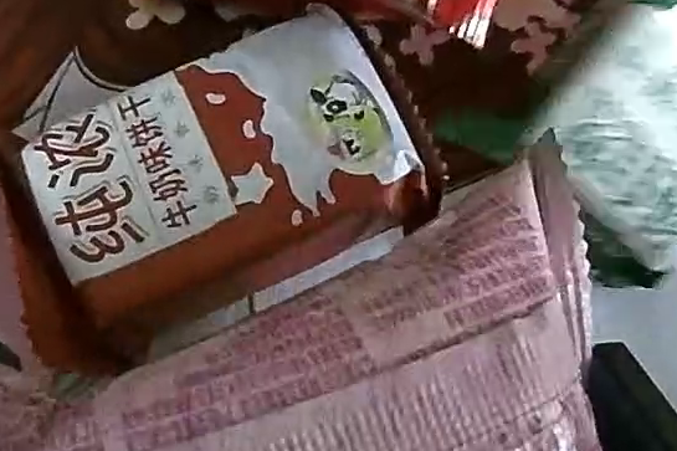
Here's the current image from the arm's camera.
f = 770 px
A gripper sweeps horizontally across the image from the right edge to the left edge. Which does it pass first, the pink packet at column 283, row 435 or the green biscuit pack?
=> the green biscuit pack
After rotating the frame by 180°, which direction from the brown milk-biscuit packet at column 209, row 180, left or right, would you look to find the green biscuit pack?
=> left
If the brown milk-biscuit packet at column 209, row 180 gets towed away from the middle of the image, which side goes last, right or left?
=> right
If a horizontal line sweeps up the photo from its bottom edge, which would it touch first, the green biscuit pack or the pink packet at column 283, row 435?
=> the pink packet
